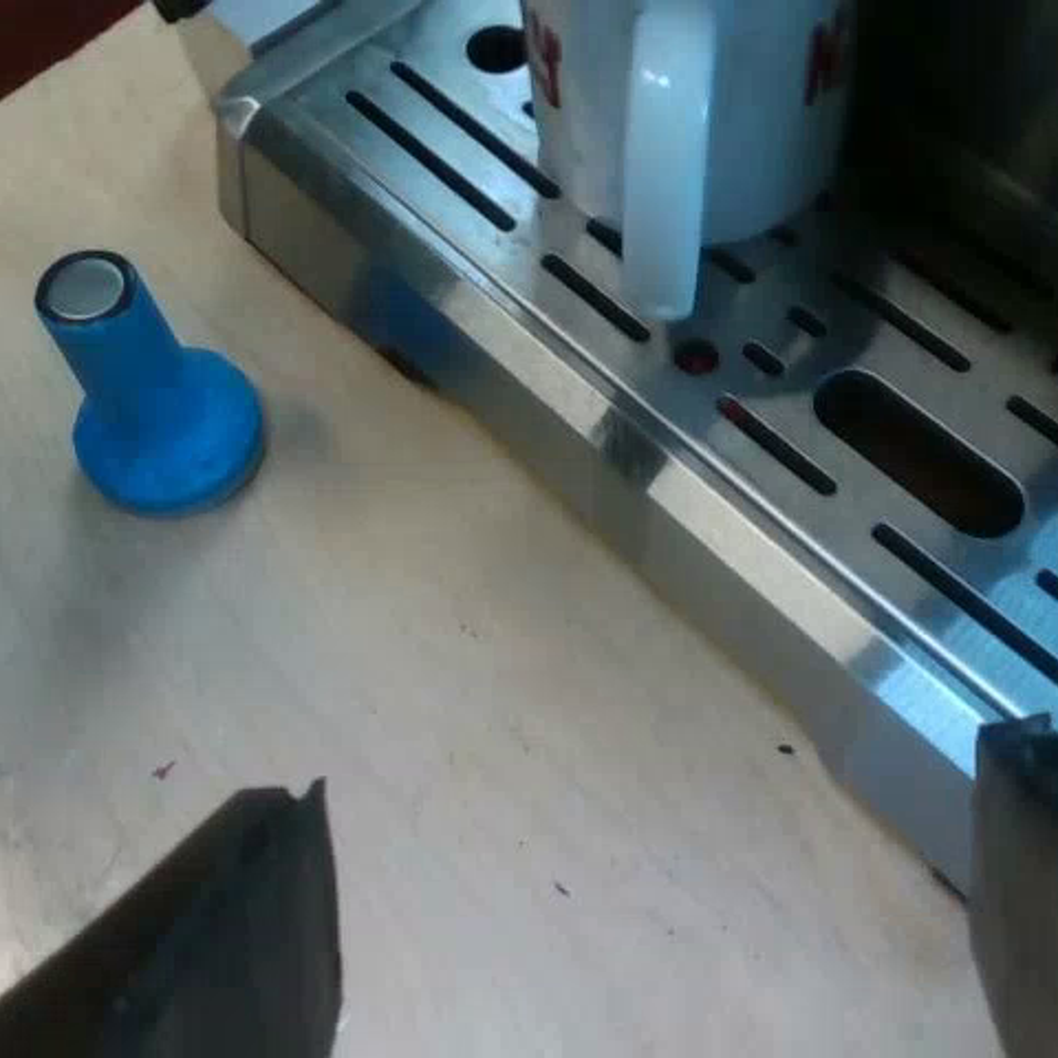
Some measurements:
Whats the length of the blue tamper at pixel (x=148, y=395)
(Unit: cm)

7.2 cm.

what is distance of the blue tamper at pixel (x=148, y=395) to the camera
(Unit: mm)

I'd estimate 346 mm.

